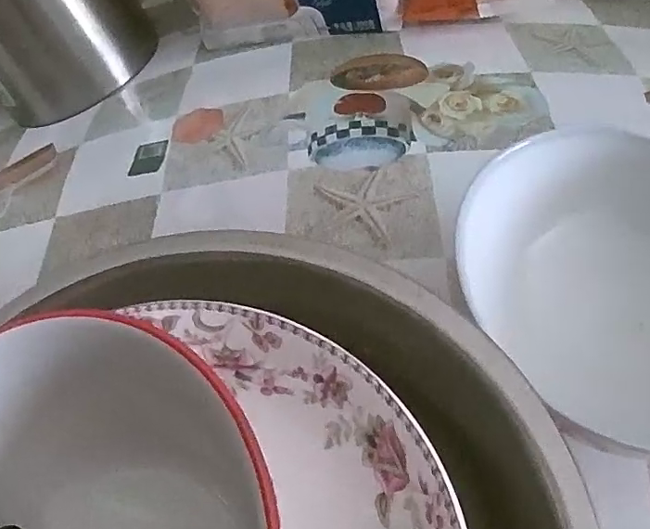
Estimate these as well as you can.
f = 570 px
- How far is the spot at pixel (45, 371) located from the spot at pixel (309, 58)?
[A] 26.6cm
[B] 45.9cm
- A
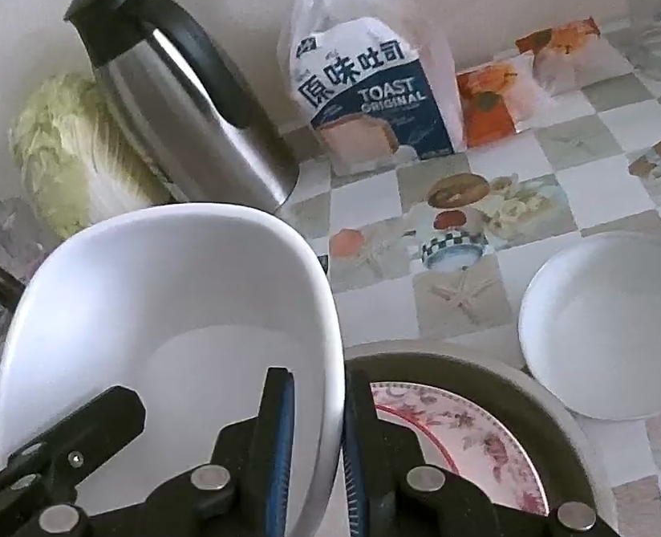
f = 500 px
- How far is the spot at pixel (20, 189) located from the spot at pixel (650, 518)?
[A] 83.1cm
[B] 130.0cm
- A
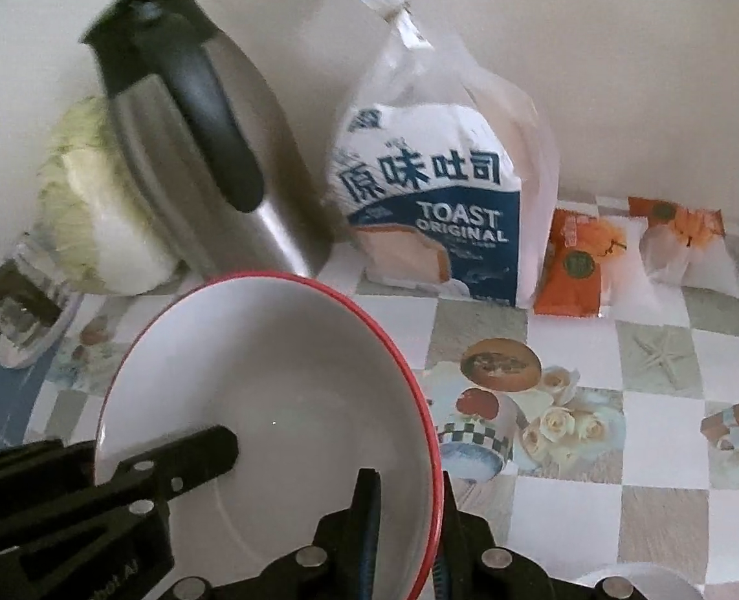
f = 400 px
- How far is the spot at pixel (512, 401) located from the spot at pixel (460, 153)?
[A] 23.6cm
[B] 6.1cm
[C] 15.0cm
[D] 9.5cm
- C
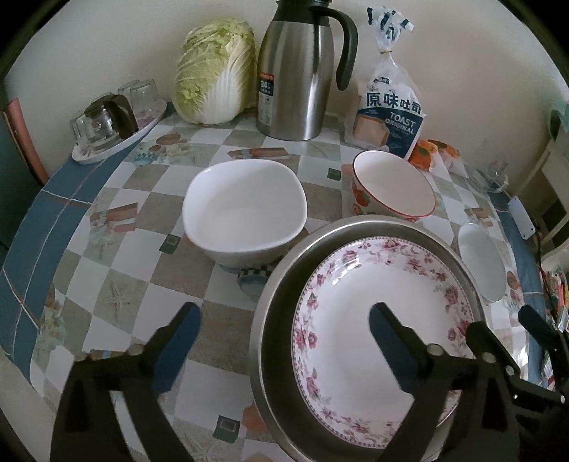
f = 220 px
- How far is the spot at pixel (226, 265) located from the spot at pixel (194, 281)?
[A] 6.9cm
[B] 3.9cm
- B
